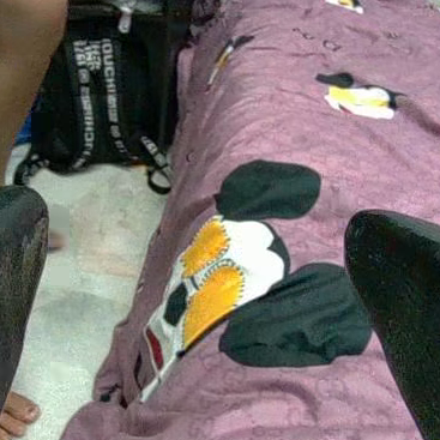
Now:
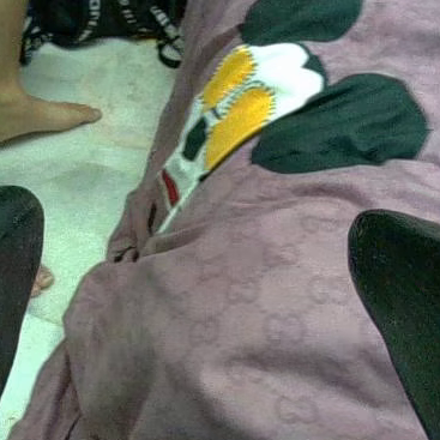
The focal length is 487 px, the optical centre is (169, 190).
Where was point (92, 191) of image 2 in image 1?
[81, 321]
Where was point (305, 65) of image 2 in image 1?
[270, 247]
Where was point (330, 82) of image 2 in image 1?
[290, 268]
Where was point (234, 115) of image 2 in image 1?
[209, 290]
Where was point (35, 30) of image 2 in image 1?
[34, 157]
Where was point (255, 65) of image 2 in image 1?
[228, 240]
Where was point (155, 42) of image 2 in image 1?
[144, 168]
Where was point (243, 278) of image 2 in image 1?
out of view
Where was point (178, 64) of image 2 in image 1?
[166, 192]
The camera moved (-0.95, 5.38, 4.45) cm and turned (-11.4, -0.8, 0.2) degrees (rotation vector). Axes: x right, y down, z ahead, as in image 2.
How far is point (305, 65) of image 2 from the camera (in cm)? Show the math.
Match in image 1: (270, 247)
Lens distortion: small
With the camera's turn undone = (270, 247) rotated by (11.4, 0.8, -0.2) degrees = (277, 149)
Parallax in y = 149 - 65 = 84 px
Pixels from centre = 149 - 190 = -41 px
Depth = (focal length · move down - pixels from centre · move ahead) / parallax = (487 · 5.38 - (-41) · 4.45) / 84 = (2620.06 - (-182.45)) / 84 = 2802.51 / 84 = 33.4 cm
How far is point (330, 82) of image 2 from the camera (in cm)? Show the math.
Match in image 1: (290, 268)
Lens distortion: small
With the camera's turn undone = (290, 268) rotated by (11.4, 0.8, -0.2) degrees = (296, 170)
Parallax in y = 170 - 82 = 88 px
Pixels from centre = 170 - 190 = -20 px
Depth = (focal length · move down - pixels from centre · move ahead) / parallax = (487 · 5.38 - (-20) · 4.45) / 88 = (2620.06 - (-89)) / 88 = 2709.06 / 88 = 30.8 cm
